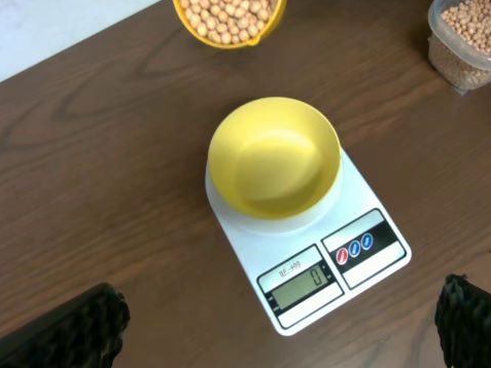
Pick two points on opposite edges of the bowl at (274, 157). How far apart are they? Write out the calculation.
Real size ≈ 11.7 cm
Edges: (230, 114), (318, 202)
Apparent size = √((318 − 230)² + (202 − 114)²) = 124 px
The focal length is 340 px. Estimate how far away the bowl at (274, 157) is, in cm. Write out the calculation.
Distance = focal length × real size / apparent size = 340 × 11.7 / 124 = 32.1 cm
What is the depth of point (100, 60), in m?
0.461
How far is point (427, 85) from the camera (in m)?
0.410
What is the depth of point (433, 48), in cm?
39.3
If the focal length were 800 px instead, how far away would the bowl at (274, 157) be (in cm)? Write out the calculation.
Distance = focal length × real size / apparent size = 800 × 11.7 / 124 = 75.5 cm
